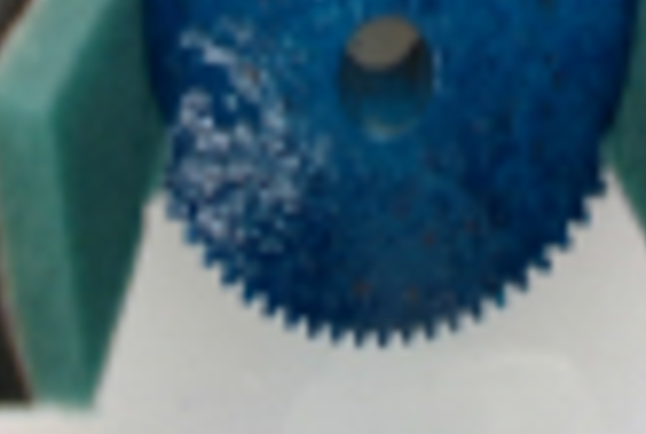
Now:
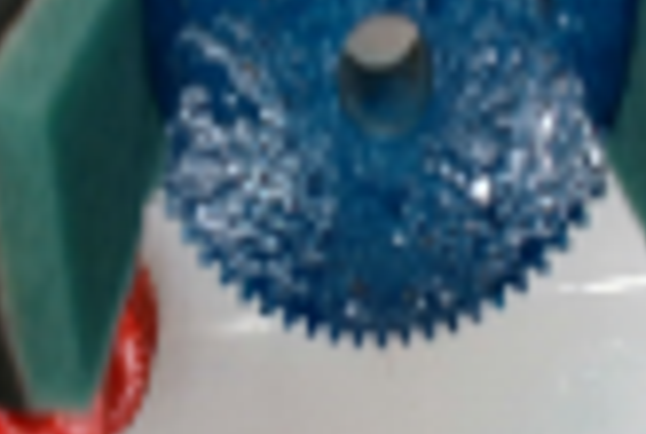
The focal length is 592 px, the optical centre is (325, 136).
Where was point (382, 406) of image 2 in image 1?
out of view
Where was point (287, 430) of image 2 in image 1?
out of view
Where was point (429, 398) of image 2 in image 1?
out of view
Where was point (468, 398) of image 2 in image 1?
out of view
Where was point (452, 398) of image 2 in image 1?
out of view
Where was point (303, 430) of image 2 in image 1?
out of view
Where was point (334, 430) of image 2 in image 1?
out of view
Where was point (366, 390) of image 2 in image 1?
out of view
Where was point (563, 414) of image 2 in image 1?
out of view
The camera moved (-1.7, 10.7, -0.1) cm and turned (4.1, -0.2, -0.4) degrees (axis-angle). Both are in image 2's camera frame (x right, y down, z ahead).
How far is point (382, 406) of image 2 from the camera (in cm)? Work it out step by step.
Match in image 1: out of view, so can't triangulate
Depth ≈ 40.2 cm
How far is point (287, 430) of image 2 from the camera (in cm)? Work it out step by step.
Match in image 1: out of view, so can't triangulate
Depth ≈ 40.9 cm
